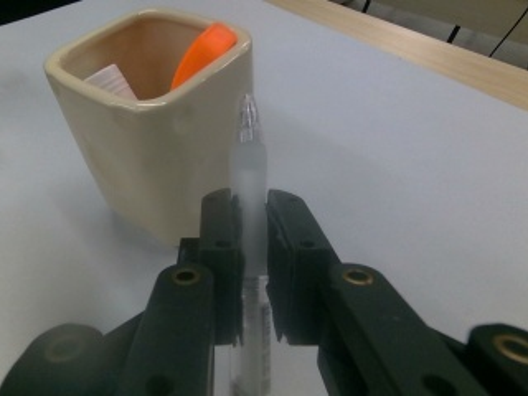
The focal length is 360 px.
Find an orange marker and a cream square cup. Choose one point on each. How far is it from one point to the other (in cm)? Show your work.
Orange marker: at (216, 40), depth ≈ 16.4 cm
Cream square cup: at (155, 139), depth ≈ 15.0 cm
Gap in the image plane ≈ 5.4 cm
Depth gap = 16.4 - 15.0 = 1.4 cm
Distance = √(gap in the image plane² + depth gap²) = √(5.4² + 1.4²) = 5.6 cm
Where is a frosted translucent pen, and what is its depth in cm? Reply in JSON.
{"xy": [249, 360], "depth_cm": 8.6}
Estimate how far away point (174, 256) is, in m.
0.218
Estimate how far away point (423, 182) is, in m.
0.244
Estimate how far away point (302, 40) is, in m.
0.383
